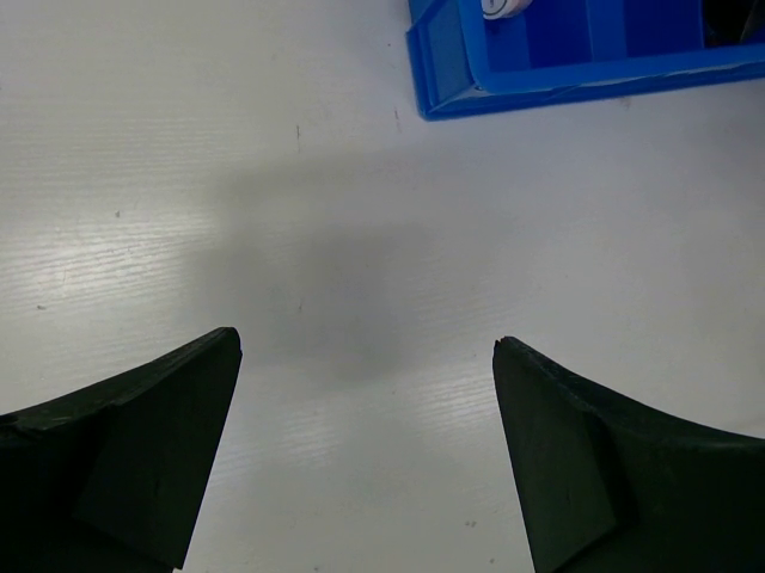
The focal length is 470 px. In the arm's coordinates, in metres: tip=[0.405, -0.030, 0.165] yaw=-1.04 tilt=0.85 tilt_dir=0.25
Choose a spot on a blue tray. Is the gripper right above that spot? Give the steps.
Blue tray: at (569, 50)
Spot straight below the gripper: (300, 299)
Offset right in the picture ≈ 0.163 m
Offset up in the picture ≈ 0.158 m
Picture right, in the arm's axes = (cos(yaw), sin(yaw)) = (cos(-1.04), sin(-1.04)) = (0.506, -0.862)
Picture up, in the arm's axes = (-sin(yaw), cos(yaw)) = (0.862, 0.506)
Move = offset right * picture right + offset up * picture up = 0.163 * (0.506, -0.862) + 0.158 * (0.862, 0.506) = (0.219, -0.061) m
Goal = tip + move = (0.405, -0.030) + (0.219, -0.061) = (0.624, -0.091) m
Distance to move = sqrt(0.219^2 + (-0.061)^2) = 0.227 m
Lined up (within 0.02 m)? 0.227 >= 0.02, so no
